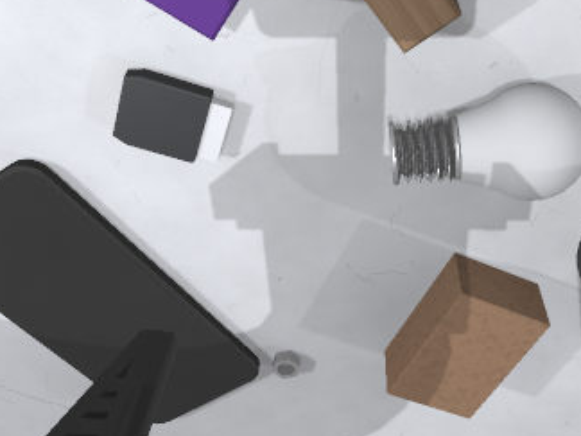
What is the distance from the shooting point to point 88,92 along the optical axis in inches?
12.09

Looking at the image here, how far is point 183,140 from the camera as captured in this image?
0.308 m

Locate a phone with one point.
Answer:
(79,284)

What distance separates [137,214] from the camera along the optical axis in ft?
1.121

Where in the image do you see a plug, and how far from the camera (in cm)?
(171, 117), 30.2 cm

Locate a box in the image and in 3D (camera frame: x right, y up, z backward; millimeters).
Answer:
(465, 336), at (79, -54, -334)

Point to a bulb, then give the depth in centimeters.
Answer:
(501,144), 26.4 centimeters

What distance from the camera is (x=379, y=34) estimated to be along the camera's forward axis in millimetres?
283

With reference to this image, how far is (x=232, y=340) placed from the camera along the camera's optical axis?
37.8 centimetres

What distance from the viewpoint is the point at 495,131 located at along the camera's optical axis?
0.265m

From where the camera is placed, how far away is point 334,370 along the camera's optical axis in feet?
1.298
